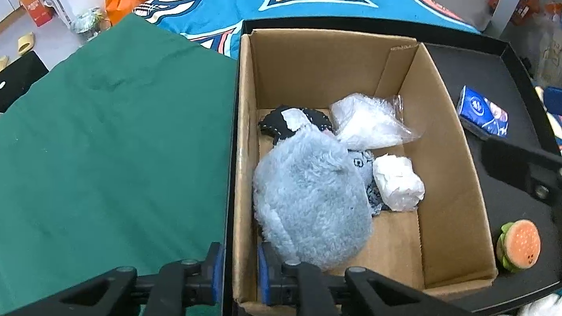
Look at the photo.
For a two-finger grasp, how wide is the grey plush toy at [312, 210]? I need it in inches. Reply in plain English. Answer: In reality, the grey plush toy at [312, 210] is 2.3 inches wide.
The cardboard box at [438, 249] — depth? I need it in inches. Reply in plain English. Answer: The camera sees the cardboard box at [438, 249] at a depth of 6.7 inches.
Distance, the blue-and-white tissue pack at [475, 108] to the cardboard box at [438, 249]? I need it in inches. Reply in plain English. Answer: The Euclidean distance from the blue-and-white tissue pack at [475, 108] to the cardboard box at [438, 249] measures 6.7 inches.
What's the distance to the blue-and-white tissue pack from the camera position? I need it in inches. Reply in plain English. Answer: The depth of the blue-and-white tissue pack is 9.0 inches.
